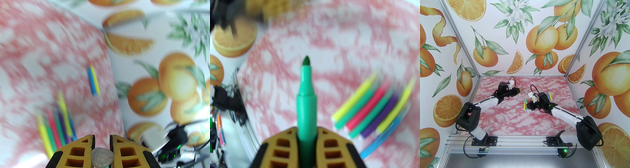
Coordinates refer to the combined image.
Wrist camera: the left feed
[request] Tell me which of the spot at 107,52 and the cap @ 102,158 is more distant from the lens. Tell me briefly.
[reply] The spot at 107,52 lies farther out.
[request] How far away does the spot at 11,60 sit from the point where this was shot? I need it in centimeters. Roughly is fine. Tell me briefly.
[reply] Around 16 cm.
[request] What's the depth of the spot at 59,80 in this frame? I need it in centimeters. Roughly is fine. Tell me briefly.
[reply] Approximately 29 cm.
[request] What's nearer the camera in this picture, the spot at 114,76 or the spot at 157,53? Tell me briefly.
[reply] The spot at 157,53 is closest.
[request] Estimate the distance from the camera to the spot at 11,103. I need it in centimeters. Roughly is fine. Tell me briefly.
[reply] That's 16 cm.
